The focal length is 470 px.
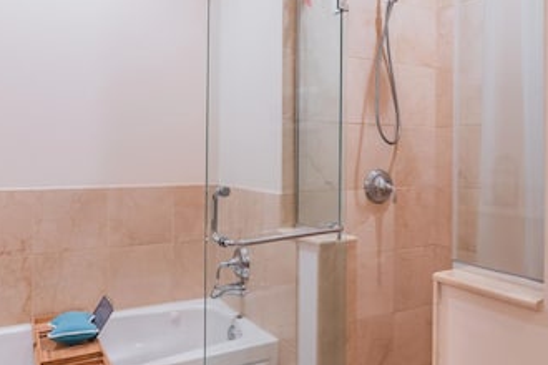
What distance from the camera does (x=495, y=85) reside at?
1.21 meters

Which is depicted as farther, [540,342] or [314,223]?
[314,223]

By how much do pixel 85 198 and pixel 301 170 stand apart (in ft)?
4.01

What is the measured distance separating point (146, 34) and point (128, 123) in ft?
1.61

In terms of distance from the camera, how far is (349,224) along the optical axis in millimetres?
2203

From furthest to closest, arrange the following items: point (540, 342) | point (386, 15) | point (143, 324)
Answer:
point (143, 324) > point (386, 15) > point (540, 342)

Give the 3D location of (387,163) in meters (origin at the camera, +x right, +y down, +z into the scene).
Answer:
(0.57, -0.09, 2.28)

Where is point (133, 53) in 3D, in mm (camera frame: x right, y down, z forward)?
(-720, -678, 2621)

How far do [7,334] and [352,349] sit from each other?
1.60m

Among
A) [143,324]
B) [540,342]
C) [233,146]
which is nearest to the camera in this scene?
[540,342]

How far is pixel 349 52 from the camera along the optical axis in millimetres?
2184

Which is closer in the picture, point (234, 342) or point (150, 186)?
point (234, 342)

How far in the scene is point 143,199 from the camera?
8.70 feet

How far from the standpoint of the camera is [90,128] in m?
2.54

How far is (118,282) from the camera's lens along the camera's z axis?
262 cm

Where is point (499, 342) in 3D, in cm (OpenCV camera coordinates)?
(55, 39, 107)

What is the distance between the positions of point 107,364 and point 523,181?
5.63ft

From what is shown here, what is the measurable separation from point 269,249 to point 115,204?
1107mm

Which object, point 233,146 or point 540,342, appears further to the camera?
point 233,146

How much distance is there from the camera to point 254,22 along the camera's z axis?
6.02 ft

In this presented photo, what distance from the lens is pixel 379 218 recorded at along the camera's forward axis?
89.5 inches

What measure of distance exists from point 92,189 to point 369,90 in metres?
1.49

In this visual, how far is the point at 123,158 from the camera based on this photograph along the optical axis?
2613 mm
